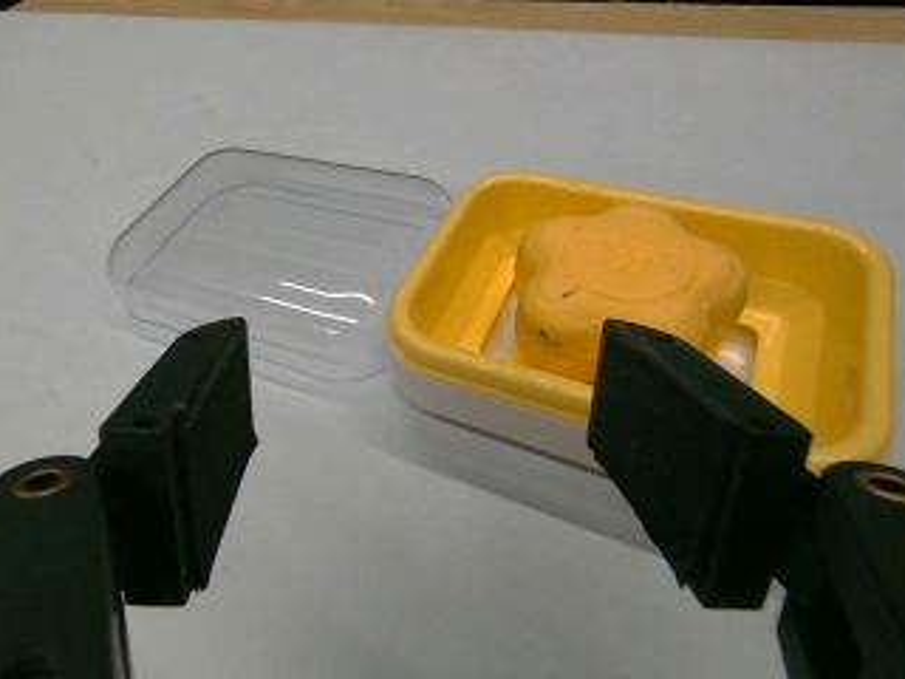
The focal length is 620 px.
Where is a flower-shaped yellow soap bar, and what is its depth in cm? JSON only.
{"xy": [615, 264], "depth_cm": 17.1}
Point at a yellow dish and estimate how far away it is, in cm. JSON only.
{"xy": [818, 318], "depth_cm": 18.7}
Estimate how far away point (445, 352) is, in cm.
17.2
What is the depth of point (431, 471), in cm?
18.9
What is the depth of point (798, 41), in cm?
32.1
